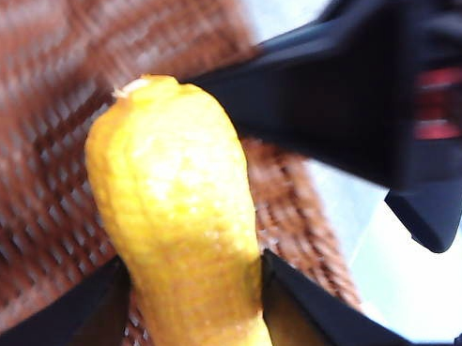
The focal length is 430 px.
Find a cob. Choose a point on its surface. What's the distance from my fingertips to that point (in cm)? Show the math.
Where the fingertips would meet: at (195, 263), depth: about 13.3 cm
Cob: at (178, 234), depth: about 14.6 cm
Forward = object depth - fingertip depth = 14.6 - 13.3 = 1.3 cm
Right of the fingertips: about -0.6 cm
Down from the fingertips: about -0.7 cm
Distance = sqrt(forward^2 + right^2 + down^2) = sqrt(1.3^2 + (-0.6)^2 + (-0.7)^2) = 1.6 cm
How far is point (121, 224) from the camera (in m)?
0.146
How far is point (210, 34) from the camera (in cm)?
21.6
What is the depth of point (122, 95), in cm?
14.7
